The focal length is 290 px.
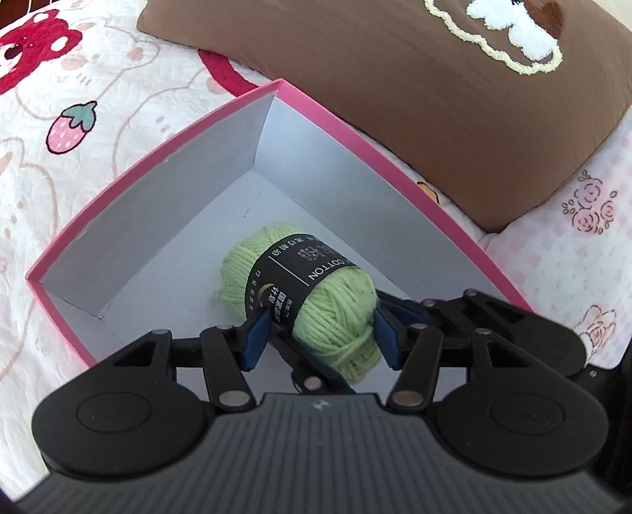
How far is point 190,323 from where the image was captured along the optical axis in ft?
0.67

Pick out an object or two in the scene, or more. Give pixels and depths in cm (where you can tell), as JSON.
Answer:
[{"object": "pink box", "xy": [356, 136], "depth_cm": 19.3}, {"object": "pink floral pillow", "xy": [584, 221]}, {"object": "brown pillow", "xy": [454, 99], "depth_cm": 25.9}, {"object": "bed", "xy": [119, 130], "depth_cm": 23.9}]

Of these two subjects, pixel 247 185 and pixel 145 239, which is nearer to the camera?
pixel 145 239

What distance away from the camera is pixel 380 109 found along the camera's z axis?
30.6 cm

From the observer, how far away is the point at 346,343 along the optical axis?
0.13 meters

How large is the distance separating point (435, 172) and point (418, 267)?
0.491ft

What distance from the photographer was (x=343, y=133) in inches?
7.72

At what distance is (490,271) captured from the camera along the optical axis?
8.01 inches

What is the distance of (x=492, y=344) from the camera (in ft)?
0.26

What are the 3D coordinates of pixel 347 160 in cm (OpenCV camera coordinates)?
(2.0, -6.1, 21.1)

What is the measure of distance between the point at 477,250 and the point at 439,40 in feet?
0.69

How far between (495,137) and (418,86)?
0.10m

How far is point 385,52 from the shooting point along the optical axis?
257mm

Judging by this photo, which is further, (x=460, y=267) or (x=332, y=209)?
(x=332, y=209)

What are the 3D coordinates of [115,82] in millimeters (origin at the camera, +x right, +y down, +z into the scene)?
(-248, -198, 255)

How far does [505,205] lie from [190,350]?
1.202 ft

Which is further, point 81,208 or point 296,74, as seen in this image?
point 296,74

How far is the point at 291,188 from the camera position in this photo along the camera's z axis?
270mm
